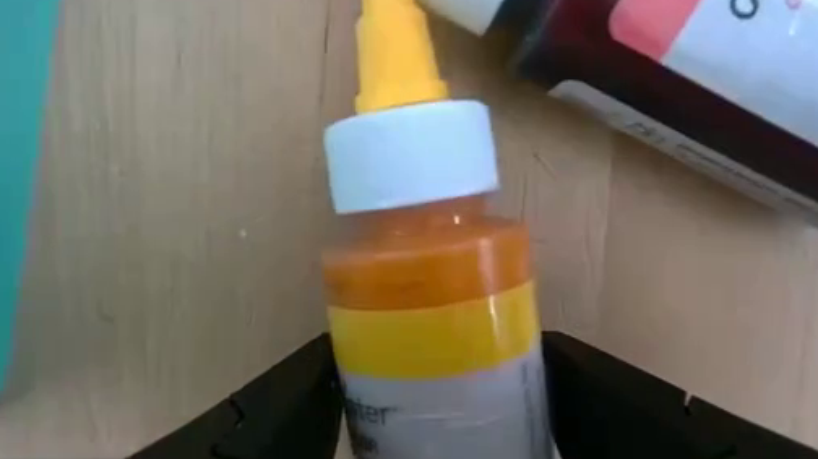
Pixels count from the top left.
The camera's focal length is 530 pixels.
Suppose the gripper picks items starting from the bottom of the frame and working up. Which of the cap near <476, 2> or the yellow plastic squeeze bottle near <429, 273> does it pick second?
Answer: the cap
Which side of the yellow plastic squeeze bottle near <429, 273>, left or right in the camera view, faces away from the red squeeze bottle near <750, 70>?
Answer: left
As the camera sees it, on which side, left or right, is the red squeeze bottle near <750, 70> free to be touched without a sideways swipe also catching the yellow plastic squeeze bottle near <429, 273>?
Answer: right
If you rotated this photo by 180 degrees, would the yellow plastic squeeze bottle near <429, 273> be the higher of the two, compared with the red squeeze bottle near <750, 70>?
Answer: yes
